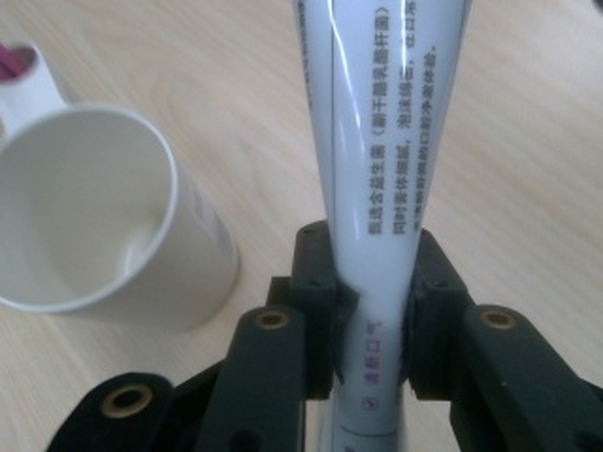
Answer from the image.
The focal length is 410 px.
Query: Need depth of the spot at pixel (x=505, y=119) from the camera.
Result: about 0.24 metres
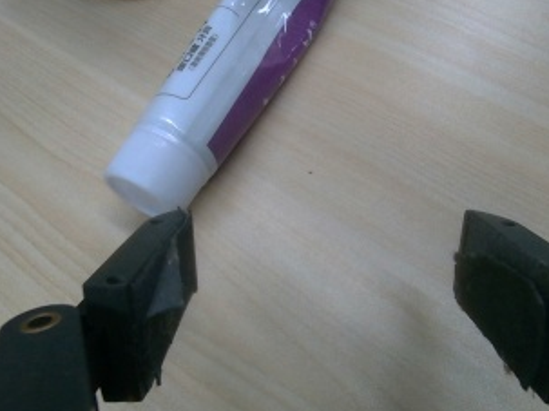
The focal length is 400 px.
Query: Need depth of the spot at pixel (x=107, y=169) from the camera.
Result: about 0.12 metres
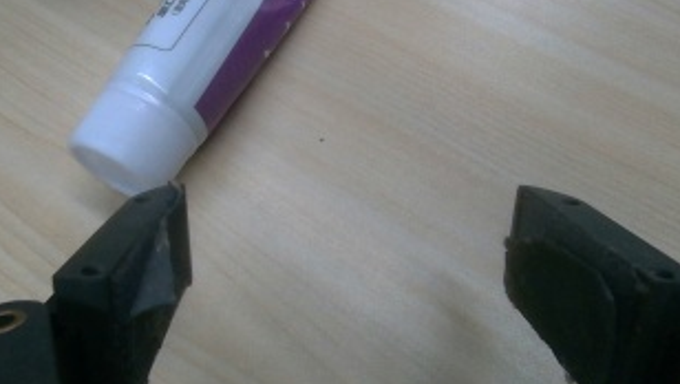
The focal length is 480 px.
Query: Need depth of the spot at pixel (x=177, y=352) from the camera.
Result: about 0.12 metres
